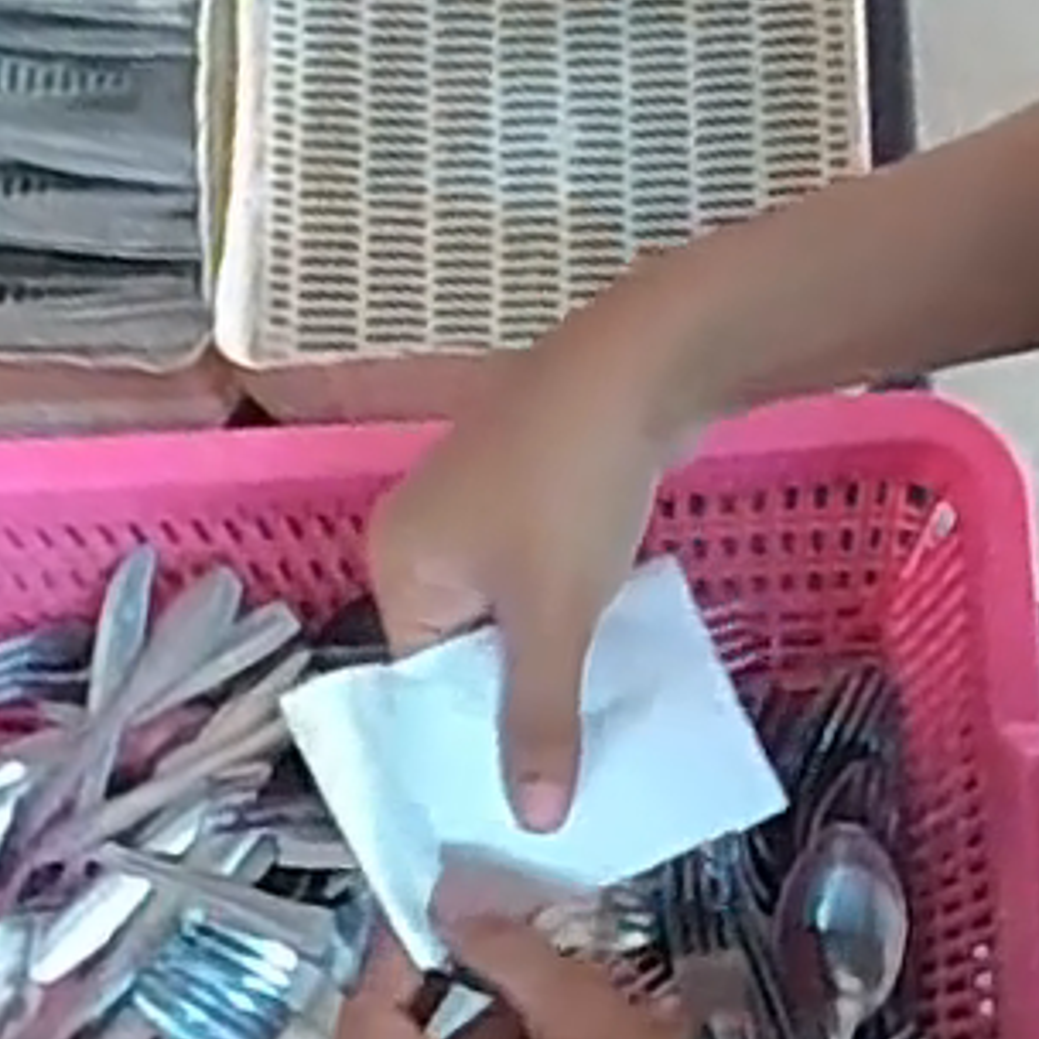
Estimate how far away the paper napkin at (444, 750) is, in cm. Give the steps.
Edges: (340, 838), (723, 664)
True span: about 10.1 cm
Apparent span = sqrt((723 - 340)^2 + (838 - 664)^2) = 421 px
Focal length: about 1960 px
Depth = focal length * true span / apparent span = 1960 * 10.1 / 421 = 47.0 cm
